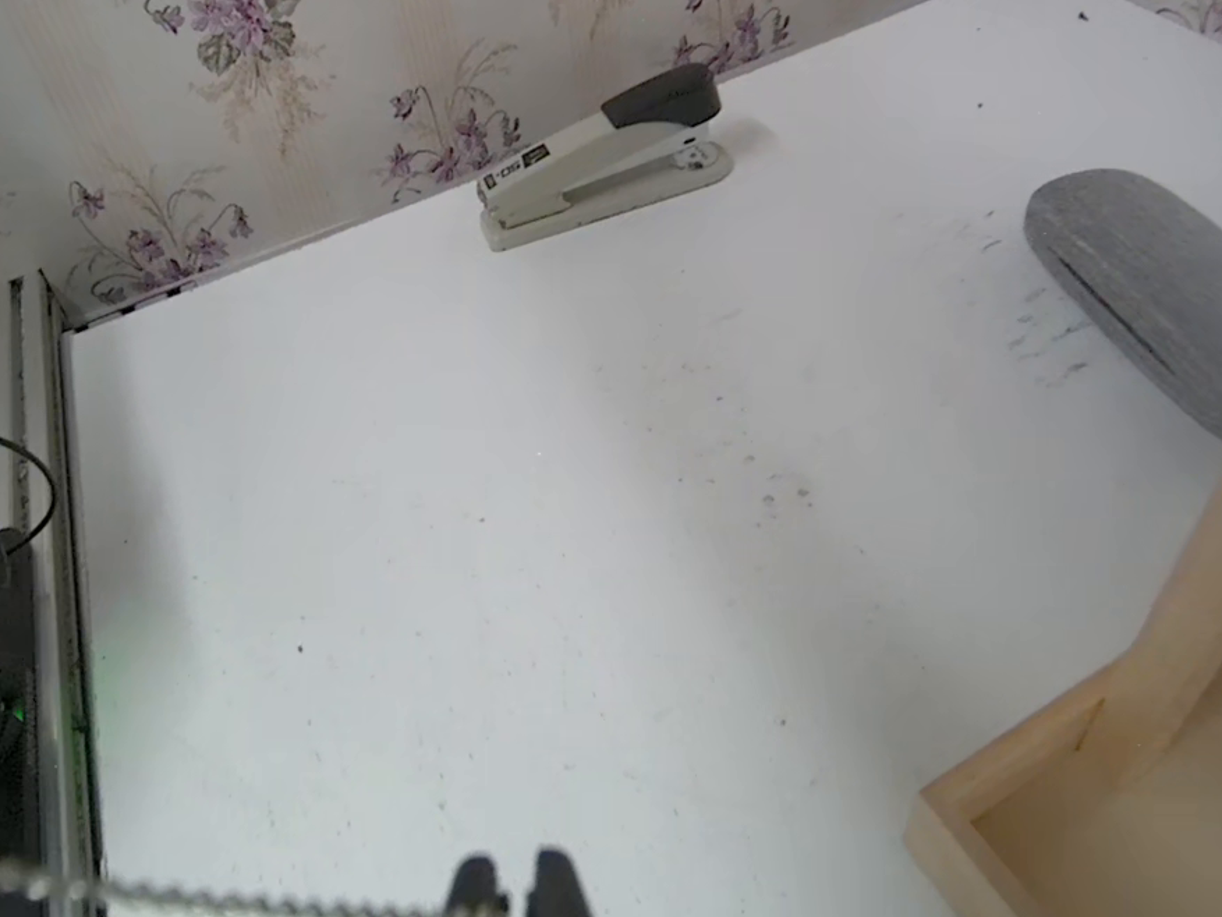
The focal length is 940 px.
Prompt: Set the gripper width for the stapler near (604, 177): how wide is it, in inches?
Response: about 2.2 in

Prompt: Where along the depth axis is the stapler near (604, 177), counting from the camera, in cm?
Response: about 54.3 cm

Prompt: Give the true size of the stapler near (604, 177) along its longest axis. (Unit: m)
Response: about 0.143 m

